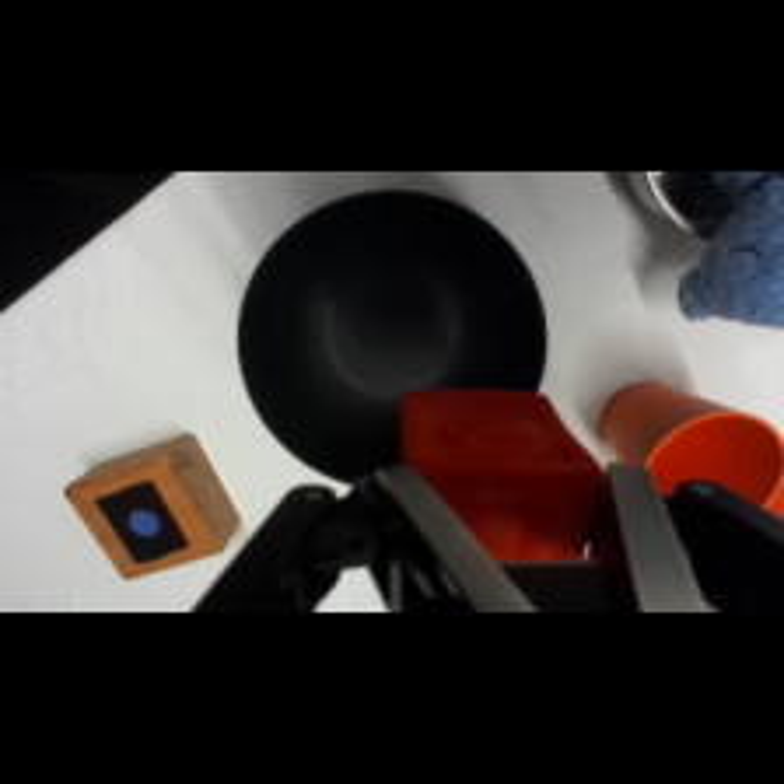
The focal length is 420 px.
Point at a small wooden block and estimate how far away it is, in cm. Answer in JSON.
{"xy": [152, 505], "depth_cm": 30.4}
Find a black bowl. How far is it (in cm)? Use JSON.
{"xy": [376, 323], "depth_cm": 29.3}
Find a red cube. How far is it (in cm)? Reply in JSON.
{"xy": [495, 474], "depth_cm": 11.3}
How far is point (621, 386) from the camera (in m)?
0.302
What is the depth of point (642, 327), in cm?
28.7
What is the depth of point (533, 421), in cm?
13.5
